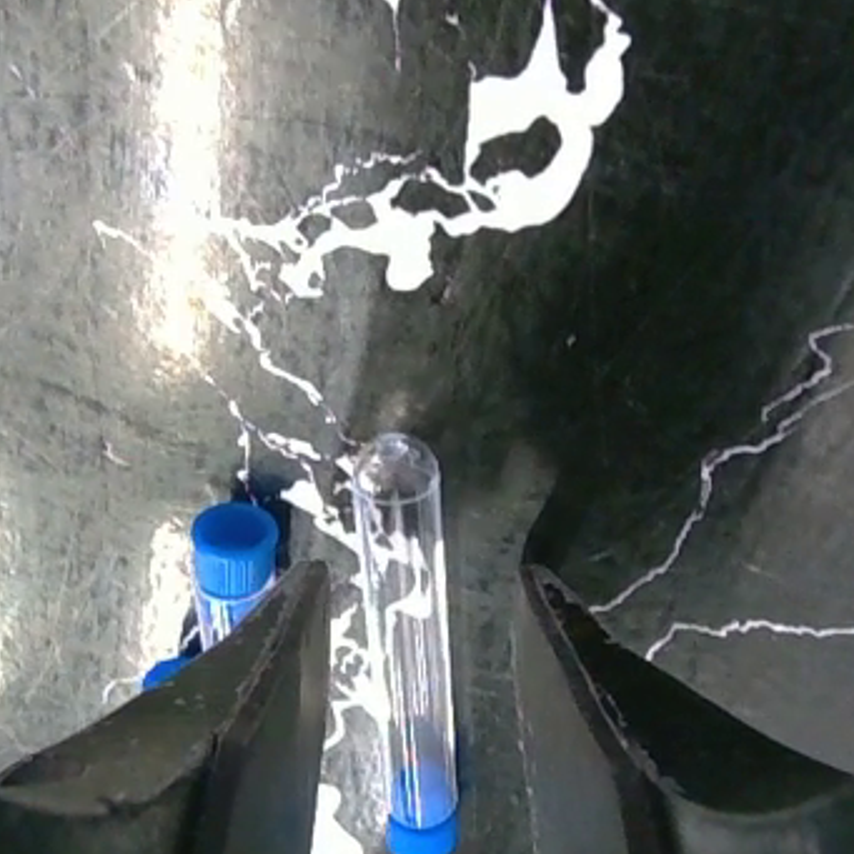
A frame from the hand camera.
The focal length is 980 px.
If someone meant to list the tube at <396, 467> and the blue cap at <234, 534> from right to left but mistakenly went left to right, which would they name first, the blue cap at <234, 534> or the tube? the blue cap
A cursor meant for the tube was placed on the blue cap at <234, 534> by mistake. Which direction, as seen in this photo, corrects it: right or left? right
